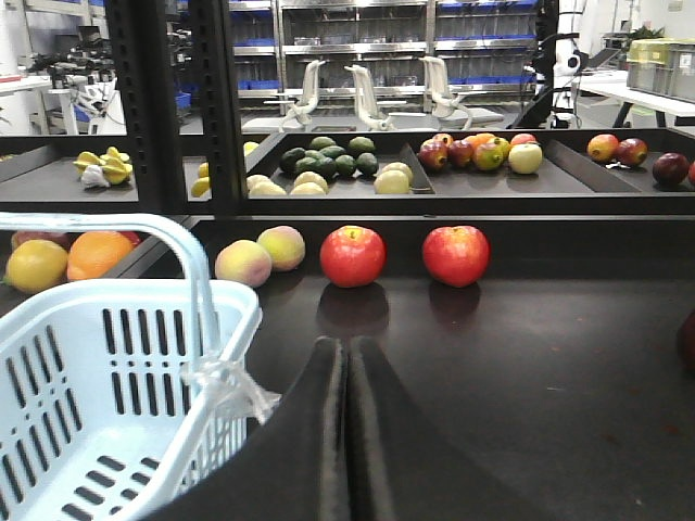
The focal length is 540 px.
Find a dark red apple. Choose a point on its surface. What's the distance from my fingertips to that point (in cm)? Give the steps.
Where the fingertips would meet: pixel (343, 378), depth ≈ 12.0 cm
Dark red apple: pixel (669, 168), depth ≈ 121.4 cm
Ahead = object depth - fingertip depth = 121.4 - 12.0 = 109.4 cm
Right of the fingertips ≈ 73.3 cm
Down from the fingertips ≈ -19.9 cm
Distance = √(ahead² + right² + down²) = √(109.4² + 73.3² + (-19.9)²) = 133.2 cm
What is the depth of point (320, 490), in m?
0.064
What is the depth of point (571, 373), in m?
0.588
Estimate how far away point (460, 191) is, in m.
1.256
